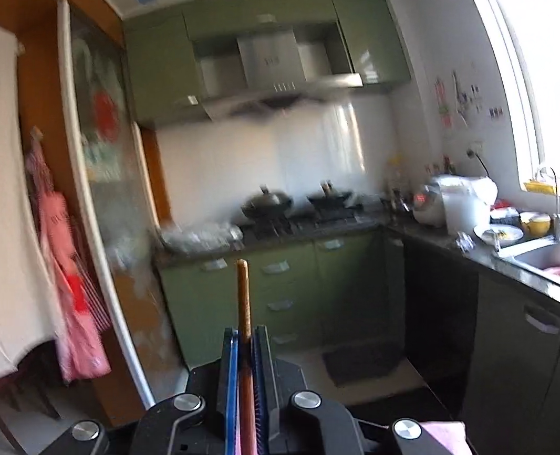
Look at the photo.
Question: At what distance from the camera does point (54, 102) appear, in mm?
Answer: 1042

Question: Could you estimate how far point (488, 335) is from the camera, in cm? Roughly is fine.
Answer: 84

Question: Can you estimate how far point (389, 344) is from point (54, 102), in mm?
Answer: 2182

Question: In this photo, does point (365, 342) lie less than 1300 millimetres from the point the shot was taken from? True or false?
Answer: False

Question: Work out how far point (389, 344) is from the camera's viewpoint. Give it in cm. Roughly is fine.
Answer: 183

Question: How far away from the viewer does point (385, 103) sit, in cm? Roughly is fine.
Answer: 221

